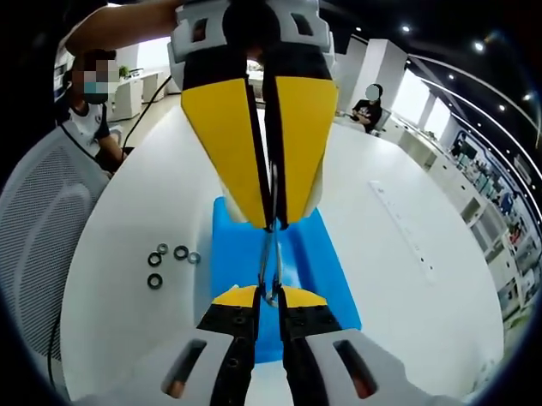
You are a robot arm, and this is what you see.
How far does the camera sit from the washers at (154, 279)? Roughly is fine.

16 centimeters

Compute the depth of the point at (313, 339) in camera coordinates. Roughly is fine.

5 centimeters

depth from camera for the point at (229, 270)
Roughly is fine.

19 centimeters

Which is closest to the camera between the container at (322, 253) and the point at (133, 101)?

the container at (322, 253)

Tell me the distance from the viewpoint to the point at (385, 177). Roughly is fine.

46 centimeters

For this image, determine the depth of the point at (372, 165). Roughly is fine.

49 centimeters

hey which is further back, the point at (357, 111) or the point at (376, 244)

the point at (357, 111)

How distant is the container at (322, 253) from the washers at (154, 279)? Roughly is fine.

19 centimeters

